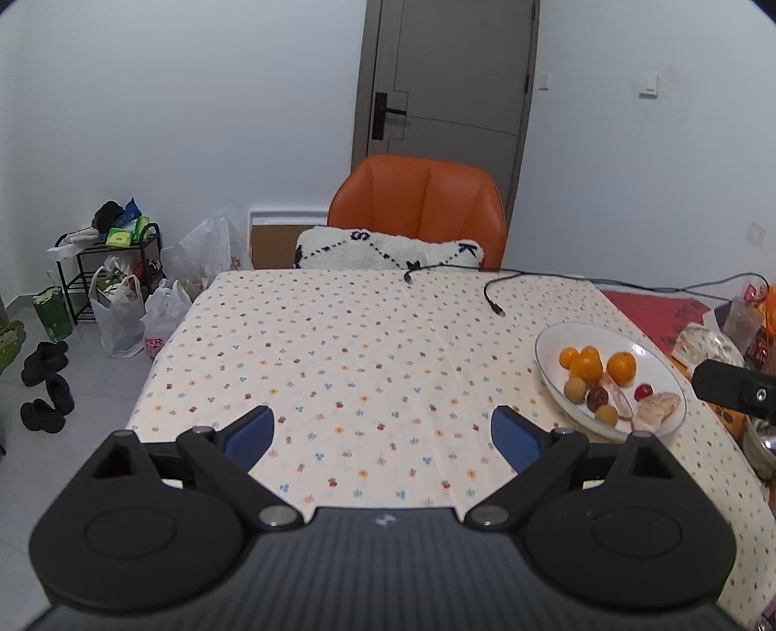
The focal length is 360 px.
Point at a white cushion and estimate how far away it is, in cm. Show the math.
Location: (388, 250)
Endpoints: (296, 247), (484, 253)
Size in the image = sqrt((484 - 296)**2 + (253 - 247)**2) = 188 px
True size ~ 46.9 cm
Distance from the camera = focal length * true size / size in the image = 360 * 46.9 / 188 = 89.8 cm
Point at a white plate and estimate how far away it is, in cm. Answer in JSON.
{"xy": [553, 340], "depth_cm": 40.3}
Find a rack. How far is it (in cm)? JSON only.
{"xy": [112, 248], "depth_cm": 133.2}
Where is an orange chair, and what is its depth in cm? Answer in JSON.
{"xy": [422, 204], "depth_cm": 95.2}
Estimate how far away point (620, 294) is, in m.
0.638
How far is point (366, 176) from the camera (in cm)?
92.1
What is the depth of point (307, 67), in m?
1.306
